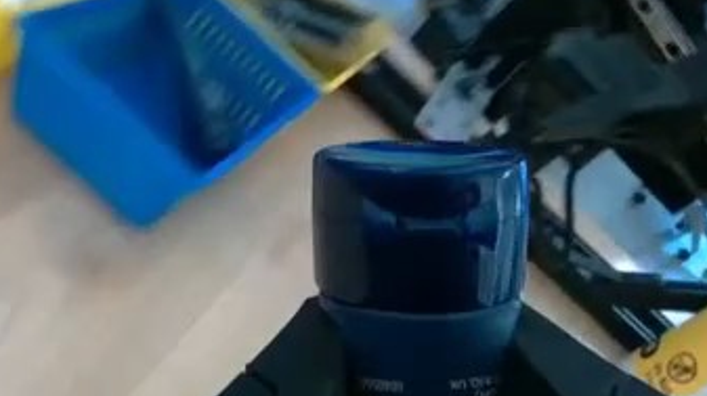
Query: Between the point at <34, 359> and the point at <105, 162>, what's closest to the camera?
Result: The point at <34, 359>.
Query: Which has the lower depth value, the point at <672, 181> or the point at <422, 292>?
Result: The point at <422, 292>.
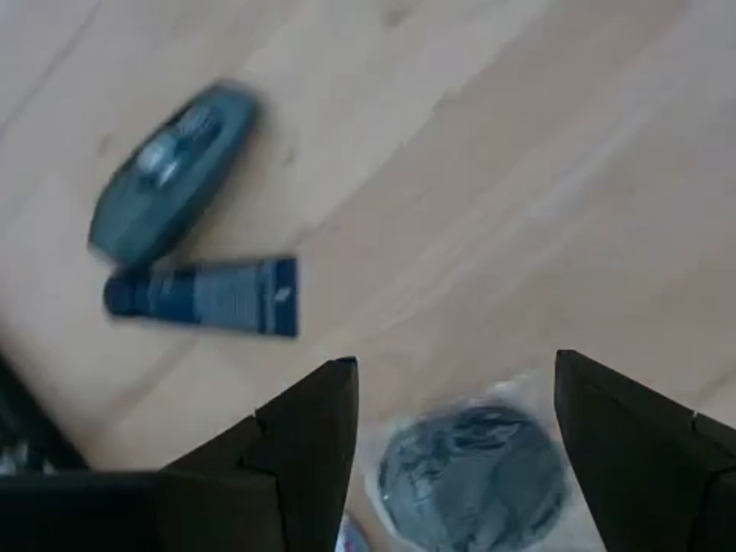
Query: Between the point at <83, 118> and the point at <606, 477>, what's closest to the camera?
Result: The point at <606, 477>.
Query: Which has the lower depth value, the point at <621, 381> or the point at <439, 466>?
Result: The point at <621, 381>.
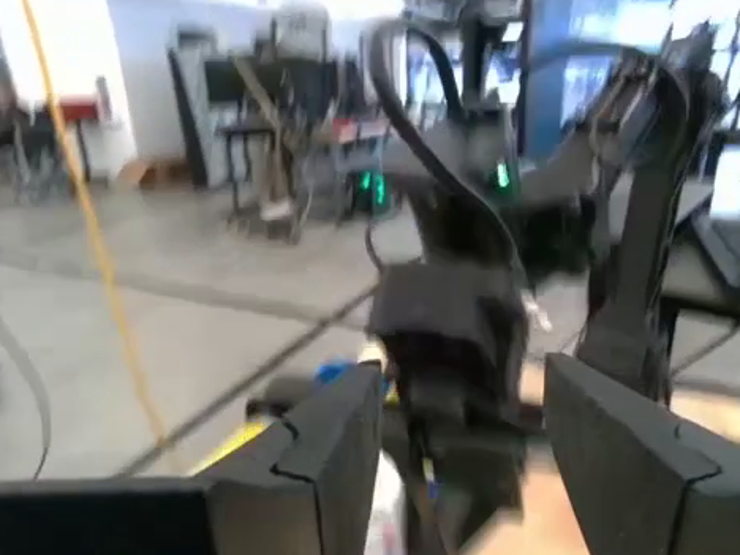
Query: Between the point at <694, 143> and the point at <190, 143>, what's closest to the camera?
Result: The point at <694, 143>.
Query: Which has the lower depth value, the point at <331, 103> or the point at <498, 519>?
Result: The point at <498, 519>.
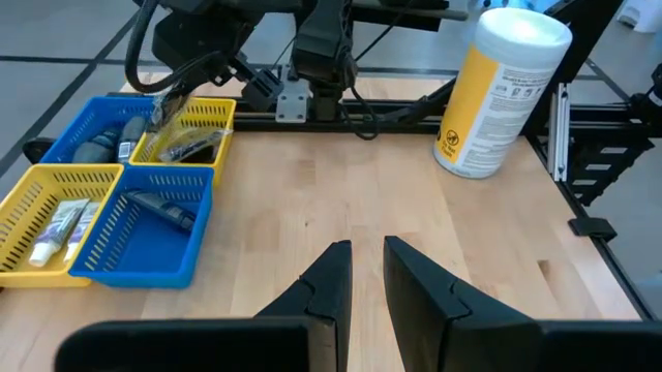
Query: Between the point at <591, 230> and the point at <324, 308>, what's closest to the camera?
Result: The point at <324, 308>.
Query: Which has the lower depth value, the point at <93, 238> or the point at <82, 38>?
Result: The point at <93, 238>.
